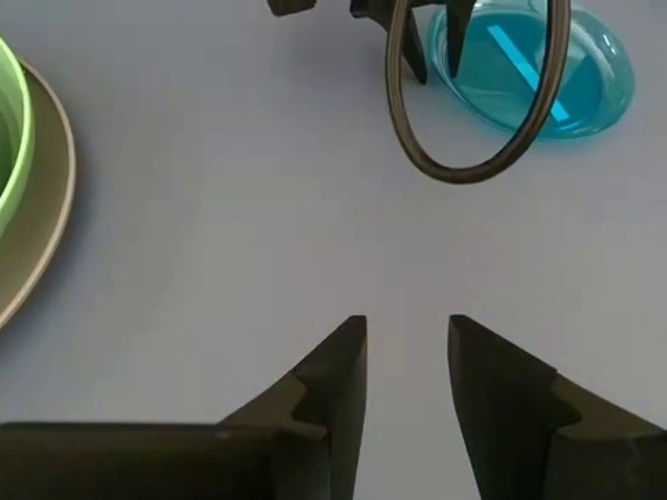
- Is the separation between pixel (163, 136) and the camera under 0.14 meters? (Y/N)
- N.
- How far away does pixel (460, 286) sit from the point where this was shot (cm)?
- The depth is 25.4 centimeters.
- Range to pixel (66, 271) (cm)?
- Looks like 24.6 centimeters.
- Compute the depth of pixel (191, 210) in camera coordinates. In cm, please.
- Its depth is about 26.6 centimeters.
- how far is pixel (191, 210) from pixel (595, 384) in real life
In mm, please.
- About 246 millimeters.
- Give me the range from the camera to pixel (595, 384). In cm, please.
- About 23.4 centimeters from the camera.
